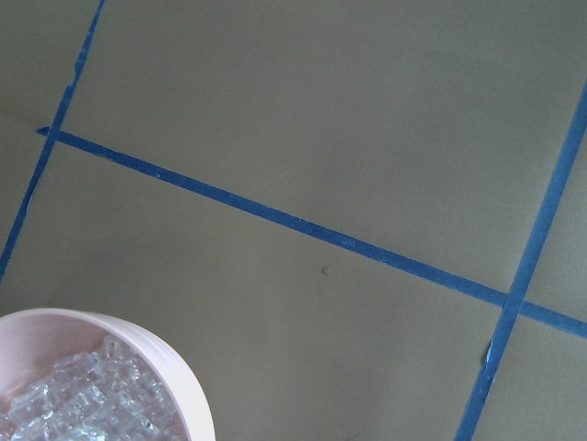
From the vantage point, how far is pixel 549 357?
287 millimetres

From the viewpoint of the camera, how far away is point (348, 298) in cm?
31.6

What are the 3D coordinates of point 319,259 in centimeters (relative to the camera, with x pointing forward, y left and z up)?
(32.3, -1.9, -3.1)

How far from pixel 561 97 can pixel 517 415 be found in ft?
0.732

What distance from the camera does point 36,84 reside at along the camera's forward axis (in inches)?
15.27

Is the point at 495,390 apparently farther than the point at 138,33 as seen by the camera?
No

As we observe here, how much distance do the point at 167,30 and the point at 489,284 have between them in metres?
0.330

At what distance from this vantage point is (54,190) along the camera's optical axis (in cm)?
37.4

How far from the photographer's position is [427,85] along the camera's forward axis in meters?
0.318

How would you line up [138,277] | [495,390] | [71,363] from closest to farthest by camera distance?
[495,390] → [71,363] → [138,277]

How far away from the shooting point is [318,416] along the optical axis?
0.313 meters

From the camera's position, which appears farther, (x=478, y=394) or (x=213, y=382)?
(x=213, y=382)

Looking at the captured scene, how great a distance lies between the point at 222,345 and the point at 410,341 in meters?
0.143

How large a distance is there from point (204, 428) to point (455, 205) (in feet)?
0.738

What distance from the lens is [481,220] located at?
30.3 centimetres

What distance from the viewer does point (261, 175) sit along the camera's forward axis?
338 millimetres

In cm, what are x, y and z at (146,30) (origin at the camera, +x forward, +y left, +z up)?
(37.0, 13.0, 16.4)

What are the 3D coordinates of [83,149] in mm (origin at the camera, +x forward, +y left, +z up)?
(372, 185, 61)

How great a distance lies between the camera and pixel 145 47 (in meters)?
0.369

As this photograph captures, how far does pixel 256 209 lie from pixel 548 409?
0.815ft

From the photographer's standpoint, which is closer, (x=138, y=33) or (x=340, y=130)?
(x=340, y=130)

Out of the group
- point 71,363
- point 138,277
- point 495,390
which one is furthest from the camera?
point 138,277

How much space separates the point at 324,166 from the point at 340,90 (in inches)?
2.41
